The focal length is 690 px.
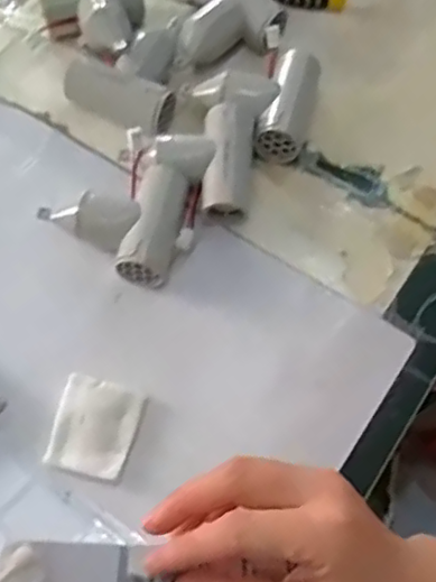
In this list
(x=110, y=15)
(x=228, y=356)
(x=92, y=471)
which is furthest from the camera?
(x=110, y=15)

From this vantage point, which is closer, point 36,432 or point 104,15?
point 36,432

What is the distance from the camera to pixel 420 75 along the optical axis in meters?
0.560

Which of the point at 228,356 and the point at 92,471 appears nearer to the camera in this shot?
the point at 92,471

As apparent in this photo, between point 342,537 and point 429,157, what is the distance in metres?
0.345

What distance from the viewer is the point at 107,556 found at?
0.281 metres

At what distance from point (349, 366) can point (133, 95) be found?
0.801 feet

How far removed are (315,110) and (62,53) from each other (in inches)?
7.91

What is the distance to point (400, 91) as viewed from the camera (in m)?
0.552

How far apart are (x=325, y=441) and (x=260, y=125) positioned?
0.748 ft

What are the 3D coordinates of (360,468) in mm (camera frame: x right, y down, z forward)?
(88, 110, 419)

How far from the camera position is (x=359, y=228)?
1.624ft

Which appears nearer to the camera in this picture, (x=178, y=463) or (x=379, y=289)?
(x=178, y=463)

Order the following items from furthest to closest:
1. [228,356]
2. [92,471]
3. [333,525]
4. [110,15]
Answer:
[110,15] → [228,356] → [92,471] → [333,525]

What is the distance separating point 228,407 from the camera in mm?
438

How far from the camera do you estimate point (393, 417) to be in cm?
43.2

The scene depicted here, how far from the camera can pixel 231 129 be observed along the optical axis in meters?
0.482

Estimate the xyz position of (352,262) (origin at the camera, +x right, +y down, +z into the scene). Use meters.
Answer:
(0.093, -0.018, 0.487)

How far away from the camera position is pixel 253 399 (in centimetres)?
44.2

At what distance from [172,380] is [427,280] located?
189 millimetres

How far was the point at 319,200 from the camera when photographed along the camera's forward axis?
50.8 centimetres

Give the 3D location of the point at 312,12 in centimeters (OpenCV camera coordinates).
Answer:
(7.4, -21.6, 58.1)

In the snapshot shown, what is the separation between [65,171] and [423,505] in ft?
1.343
